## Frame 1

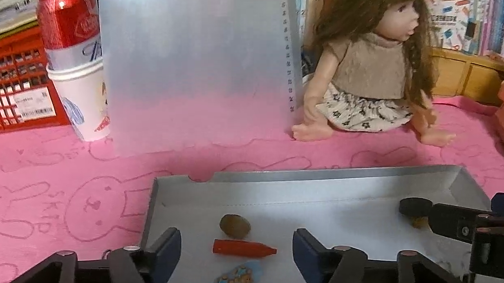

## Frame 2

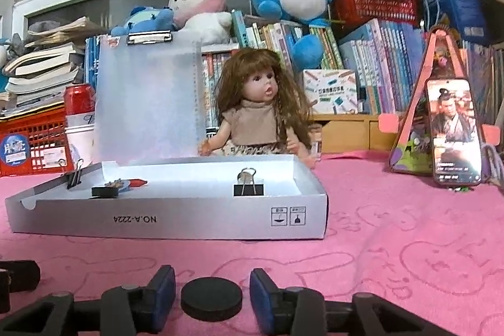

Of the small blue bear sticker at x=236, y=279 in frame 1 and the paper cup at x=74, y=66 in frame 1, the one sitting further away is the paper cup.
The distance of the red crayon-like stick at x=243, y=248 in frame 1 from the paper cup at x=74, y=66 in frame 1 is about 9.6 in.
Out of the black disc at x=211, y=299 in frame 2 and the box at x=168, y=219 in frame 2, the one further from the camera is the box.
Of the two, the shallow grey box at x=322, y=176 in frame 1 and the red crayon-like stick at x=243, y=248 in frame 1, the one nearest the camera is the red crayon-like stick.
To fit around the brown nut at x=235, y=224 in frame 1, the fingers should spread 0.9 in.
